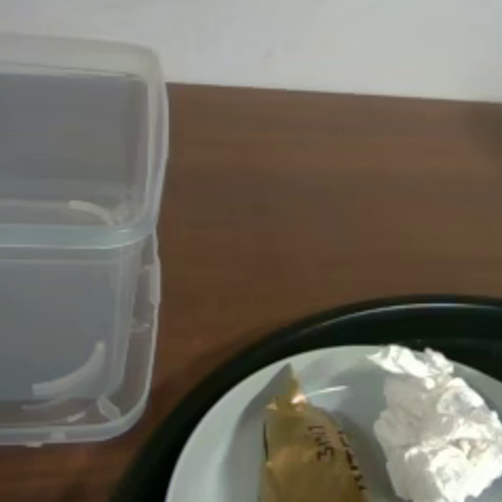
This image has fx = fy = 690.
1. If I push the tissue from its right side, will it move away from the centre or toward the centre of the photo? Answer in JSON.
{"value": "toward the centre"}
2. If a reach ended at the tissue instead of the wrapper, which way must the arm go to fix it, left or right? Answer in JSON.
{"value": "left"}
